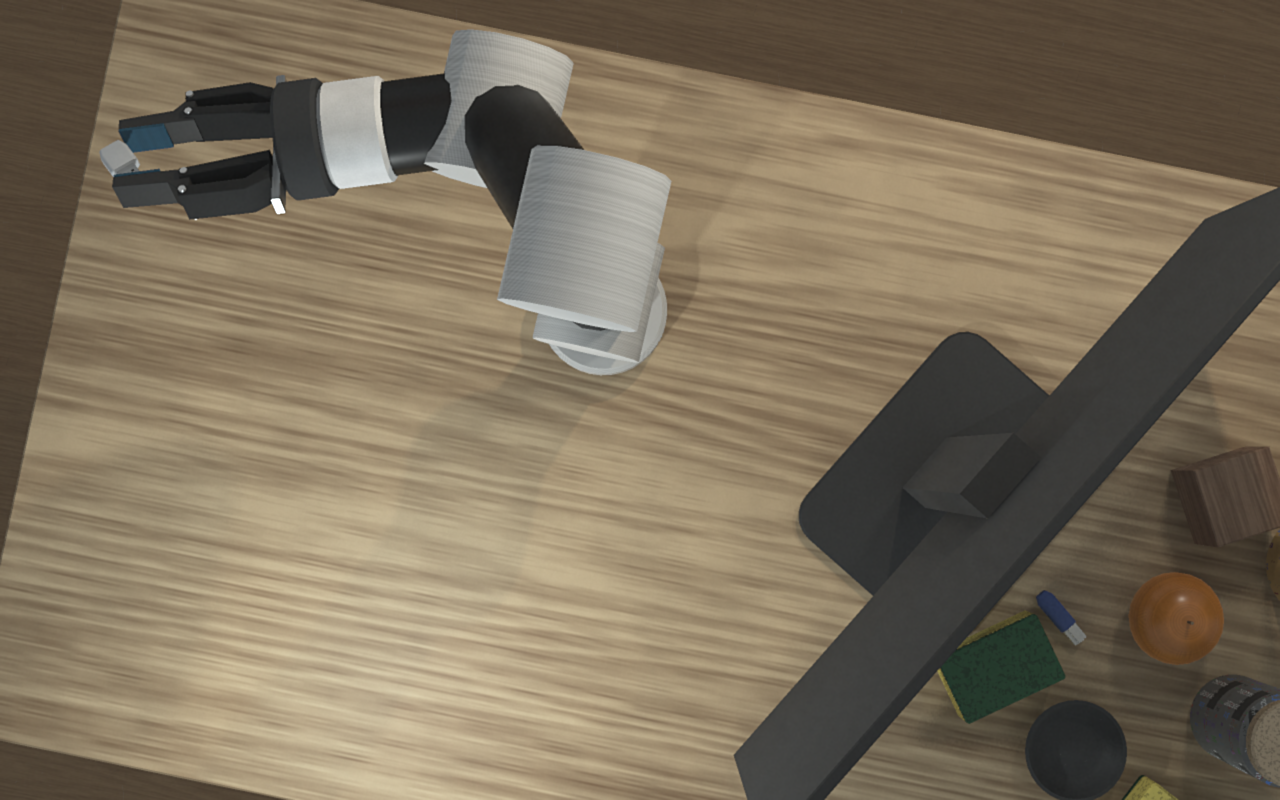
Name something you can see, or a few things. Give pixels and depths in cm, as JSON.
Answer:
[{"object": "plug", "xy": [1060, 616], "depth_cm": 149.6}, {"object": "monitor", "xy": [987, 492], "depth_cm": 123.2}]

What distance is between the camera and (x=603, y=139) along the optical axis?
1.522 m

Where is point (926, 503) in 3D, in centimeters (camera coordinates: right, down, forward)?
(22.9, 8.3, 146.3)

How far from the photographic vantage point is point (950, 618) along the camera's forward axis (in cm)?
109.9

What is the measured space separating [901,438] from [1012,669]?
0.206 meters

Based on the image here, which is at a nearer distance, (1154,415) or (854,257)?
(1154,415)

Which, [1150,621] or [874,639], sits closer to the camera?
[874,639]

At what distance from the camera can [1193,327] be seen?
3.727 feet

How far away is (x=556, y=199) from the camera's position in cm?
98.2

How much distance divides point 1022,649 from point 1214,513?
185 mm

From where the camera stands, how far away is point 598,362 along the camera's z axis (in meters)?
1.481

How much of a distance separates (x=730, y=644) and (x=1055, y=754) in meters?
0.281

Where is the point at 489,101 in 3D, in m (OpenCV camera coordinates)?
(-0.092, -0.183, 1.122)

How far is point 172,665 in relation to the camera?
4.947 feet

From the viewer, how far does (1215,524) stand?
4.748 ft

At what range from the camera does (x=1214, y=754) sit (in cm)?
146.8

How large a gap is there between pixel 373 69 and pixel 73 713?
587 millimetres

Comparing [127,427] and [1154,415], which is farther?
[127,427]
